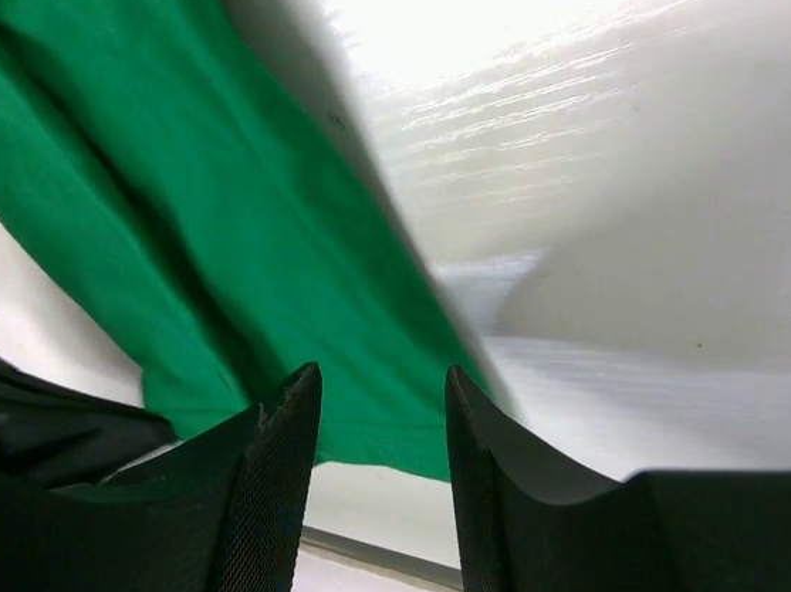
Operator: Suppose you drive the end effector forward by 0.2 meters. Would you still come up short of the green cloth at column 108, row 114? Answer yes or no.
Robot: No
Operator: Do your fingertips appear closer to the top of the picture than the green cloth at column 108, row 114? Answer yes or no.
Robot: No.
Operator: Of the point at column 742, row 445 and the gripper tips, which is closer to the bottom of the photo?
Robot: The point at column 742, row 445 is nearer the bottom of the photo than the gripper tips.
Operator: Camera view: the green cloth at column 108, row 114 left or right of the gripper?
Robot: Confirmed: left.
